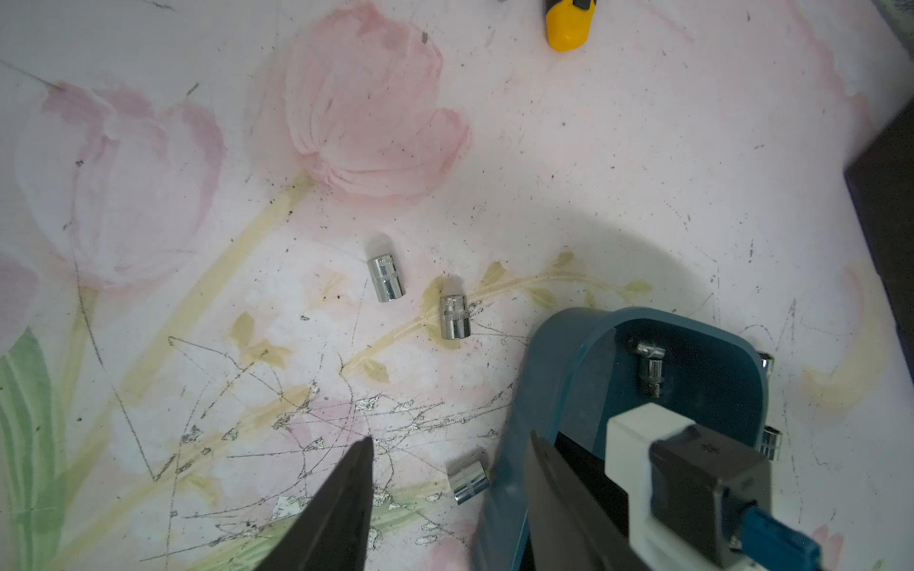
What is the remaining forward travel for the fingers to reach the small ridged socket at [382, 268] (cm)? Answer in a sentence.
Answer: Projected onto the approach axis, the distance from the fingertips to the small ridged socket at [382, 268] comes to 11.2cm.
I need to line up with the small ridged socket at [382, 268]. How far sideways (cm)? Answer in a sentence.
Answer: In the left-right direction, the small ridged socket at [382, 268] is displaced from the claw by 4.1cm to the left.
